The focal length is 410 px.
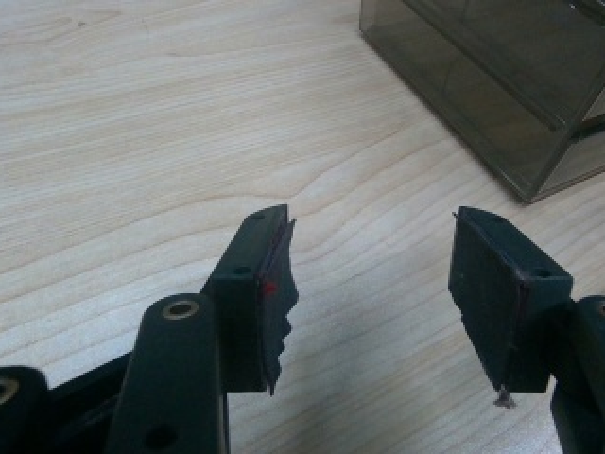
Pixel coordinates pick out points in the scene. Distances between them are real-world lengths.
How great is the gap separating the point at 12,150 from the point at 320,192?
126 mm

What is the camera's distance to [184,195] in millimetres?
159

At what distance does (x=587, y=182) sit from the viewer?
6.28 inches

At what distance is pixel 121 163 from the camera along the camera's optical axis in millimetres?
168

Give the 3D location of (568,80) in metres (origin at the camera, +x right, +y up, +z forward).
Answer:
(0.079, 0.043, 0.115)

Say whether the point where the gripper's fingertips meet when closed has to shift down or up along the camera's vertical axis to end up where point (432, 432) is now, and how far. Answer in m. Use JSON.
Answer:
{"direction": "down", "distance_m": 0.049}

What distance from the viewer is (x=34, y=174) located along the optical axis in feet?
0.54

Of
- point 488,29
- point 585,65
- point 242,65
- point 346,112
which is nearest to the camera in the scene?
point 585,65

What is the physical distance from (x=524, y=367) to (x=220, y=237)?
105 mm

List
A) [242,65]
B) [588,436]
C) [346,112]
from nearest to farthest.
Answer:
[588,436], [346,112], [242,65]

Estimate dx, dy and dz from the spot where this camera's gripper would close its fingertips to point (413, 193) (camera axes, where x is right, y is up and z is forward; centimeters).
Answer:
(2.5, 2.0, 4.5)

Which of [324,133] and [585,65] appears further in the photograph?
[324,133]

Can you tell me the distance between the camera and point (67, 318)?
133 millimetres

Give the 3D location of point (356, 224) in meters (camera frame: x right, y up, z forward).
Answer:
(0.020, 0.001, 0.150)

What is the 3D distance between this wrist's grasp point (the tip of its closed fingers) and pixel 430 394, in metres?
0.04

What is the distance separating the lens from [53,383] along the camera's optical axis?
0.12 metres

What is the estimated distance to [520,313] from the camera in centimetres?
7.0

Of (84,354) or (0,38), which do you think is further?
(0,38)

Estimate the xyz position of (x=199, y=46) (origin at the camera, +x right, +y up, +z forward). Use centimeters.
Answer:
(-5.2, 9.2, 21.3)

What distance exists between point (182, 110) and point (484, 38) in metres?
0.13

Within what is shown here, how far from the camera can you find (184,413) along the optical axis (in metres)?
0.05

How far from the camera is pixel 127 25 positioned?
0.22m

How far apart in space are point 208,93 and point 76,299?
105 millimetres

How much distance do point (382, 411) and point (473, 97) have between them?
11.9 cm

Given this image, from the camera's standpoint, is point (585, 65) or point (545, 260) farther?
point (585, 65)

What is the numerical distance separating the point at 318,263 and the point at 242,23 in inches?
6.02

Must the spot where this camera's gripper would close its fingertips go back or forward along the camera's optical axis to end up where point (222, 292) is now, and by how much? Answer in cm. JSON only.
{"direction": "back", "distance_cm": 3.7}
